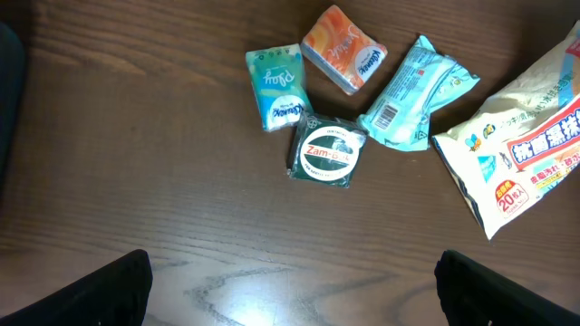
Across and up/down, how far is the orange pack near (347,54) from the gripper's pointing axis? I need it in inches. 2.1 to the right, then 1.6 up
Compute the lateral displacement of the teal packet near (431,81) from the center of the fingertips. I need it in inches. 5.4 to the right
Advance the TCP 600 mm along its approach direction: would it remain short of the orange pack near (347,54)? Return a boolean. false
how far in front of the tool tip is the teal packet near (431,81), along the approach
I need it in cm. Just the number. 22.6
